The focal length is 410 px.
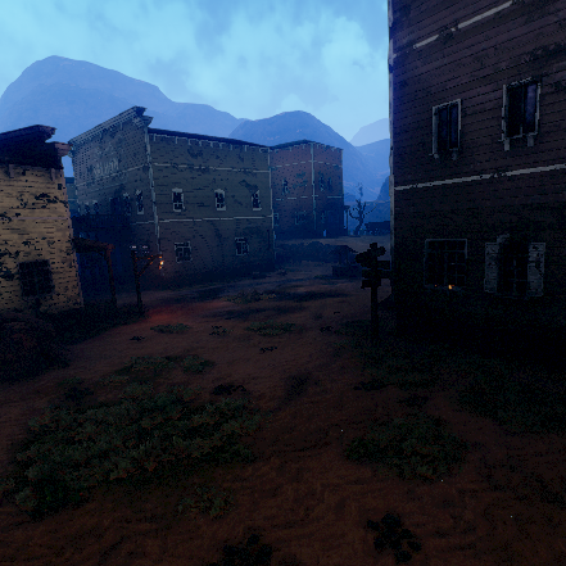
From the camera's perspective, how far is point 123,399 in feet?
32.7

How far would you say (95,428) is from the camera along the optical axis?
28.4ft

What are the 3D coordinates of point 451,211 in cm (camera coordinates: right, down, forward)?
(493, -209, 1231)

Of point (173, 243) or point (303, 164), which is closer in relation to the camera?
point (173, 243)

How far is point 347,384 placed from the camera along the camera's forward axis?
33.4 feet

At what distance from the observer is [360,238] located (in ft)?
158

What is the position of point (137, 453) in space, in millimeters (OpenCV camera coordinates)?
(-2587, 3043, 7105)

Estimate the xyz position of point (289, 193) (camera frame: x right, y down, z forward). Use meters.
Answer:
(0.70, -10.98, 51.39)

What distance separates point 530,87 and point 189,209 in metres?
25.4

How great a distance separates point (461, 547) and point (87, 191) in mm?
39707

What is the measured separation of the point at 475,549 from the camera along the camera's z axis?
4852 mm

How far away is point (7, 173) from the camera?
51.5 feet

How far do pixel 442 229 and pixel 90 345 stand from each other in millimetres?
13322

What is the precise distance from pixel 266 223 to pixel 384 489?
33.2 m

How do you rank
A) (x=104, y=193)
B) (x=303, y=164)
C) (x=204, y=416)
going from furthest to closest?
(x=303, y=164), (x=104, y=193), (x=204, y=416)

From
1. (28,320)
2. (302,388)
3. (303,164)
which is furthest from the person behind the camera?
(303,164)

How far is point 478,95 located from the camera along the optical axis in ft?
37.1

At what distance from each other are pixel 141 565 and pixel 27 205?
619 inches

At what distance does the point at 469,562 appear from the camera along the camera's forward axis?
15.3ft

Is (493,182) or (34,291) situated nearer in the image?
(493,182)

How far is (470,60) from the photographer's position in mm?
11393

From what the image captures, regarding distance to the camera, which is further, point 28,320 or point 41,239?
point 41,239

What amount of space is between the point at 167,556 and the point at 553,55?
12.6m
